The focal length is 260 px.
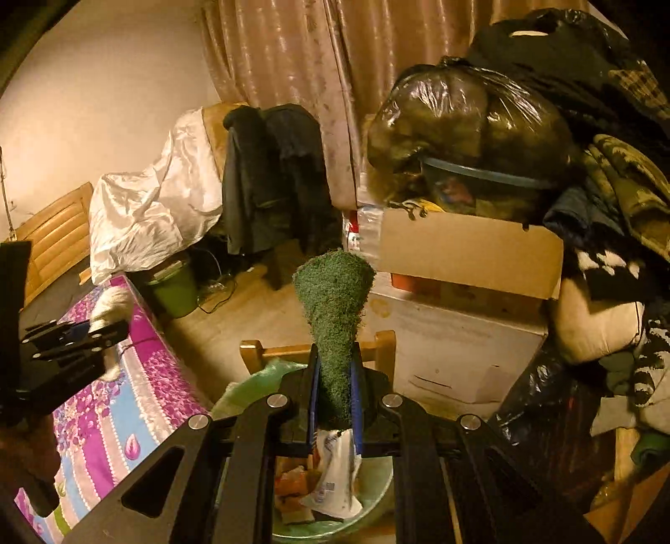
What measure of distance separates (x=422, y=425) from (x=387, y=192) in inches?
31.84

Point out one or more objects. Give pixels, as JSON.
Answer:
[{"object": "green fuzzy cloth", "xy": [332, 301]}]

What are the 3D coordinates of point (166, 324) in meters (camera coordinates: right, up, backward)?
(-1.040, -0.240, -1.334)

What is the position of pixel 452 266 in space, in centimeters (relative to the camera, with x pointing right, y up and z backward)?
(22.4, 3.7, -45.4)

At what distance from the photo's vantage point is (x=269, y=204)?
3.628 ft

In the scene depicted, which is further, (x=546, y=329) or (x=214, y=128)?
(x=214, y=128)

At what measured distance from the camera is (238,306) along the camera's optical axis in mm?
1441

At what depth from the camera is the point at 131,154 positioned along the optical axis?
135.3cm

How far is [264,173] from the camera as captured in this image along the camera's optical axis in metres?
1.049

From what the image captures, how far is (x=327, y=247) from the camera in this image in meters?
1.493

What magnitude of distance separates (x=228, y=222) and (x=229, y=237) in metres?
0.076

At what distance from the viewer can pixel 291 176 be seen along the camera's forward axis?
1079 mm

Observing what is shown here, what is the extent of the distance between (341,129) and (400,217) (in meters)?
0.757

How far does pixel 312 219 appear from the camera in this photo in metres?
1.268

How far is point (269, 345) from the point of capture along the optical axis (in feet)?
3.816

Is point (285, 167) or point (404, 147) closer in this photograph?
point (404, 147)

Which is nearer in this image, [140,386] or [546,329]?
[140,386]

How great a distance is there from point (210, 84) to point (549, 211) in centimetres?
253.7
